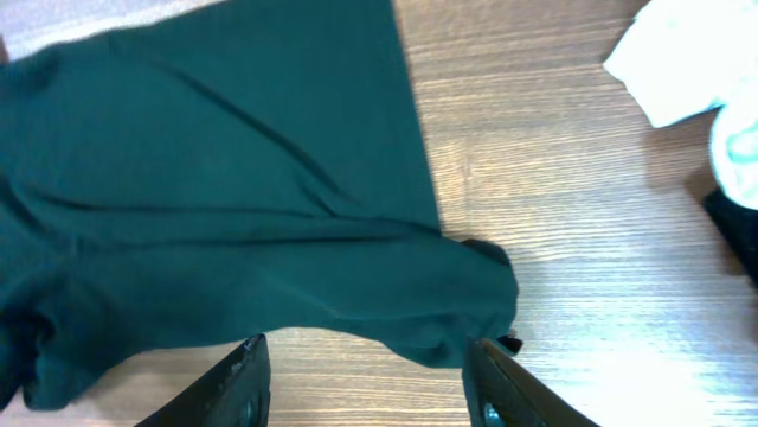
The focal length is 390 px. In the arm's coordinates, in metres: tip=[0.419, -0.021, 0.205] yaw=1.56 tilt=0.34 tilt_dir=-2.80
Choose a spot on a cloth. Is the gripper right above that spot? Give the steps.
Cloth: at (219, 208)
Going straight down, the gripper lands at: (410, 228)
Gap right in the image ≈ -0.163 m
Gap up in the image ≈ 0.013 m
Image right, in the arm's axes = (cos(yaw), sin(yaw)) = (cos(1.56), sin(1.56)) = (0.011, 1.000)
Image up, in the arm's axes = (-sin(yaw), cos(yaw)) = (-1.000, 0.011)
Move = gap right * image right + gap up * image up = -0.163 * (0.011, 1.000) + 0.013 * (-1.000, 0.011) = (-0.015, -0.163) m
Goal = tip + move = (0.419, -0.021) + (-0.015, -0.163) = (0.404, -0.184) m
Length of the move = sqrt((-0.015)^2 + (-0.163)^2) = 0.164 m
Lined up (within 0.02 m)? 0.164 >= 0.02, so no
